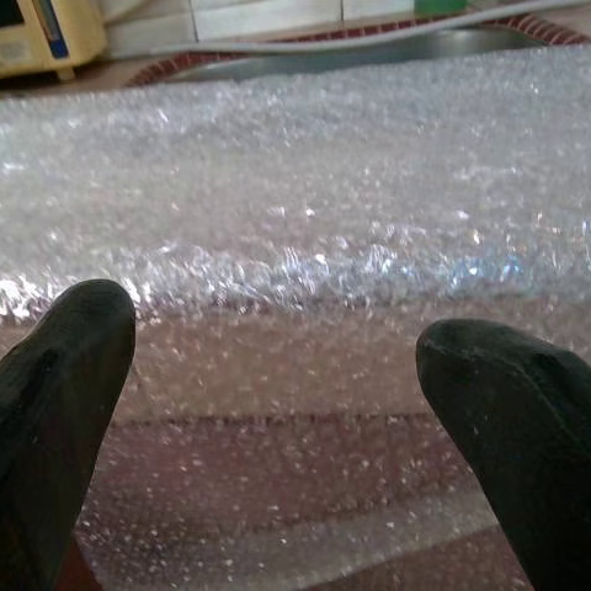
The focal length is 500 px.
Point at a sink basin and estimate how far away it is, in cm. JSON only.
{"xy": [464, 42], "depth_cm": 54.2}
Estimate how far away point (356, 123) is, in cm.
23.7
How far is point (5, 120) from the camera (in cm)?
28.6
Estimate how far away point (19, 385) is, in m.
0.07
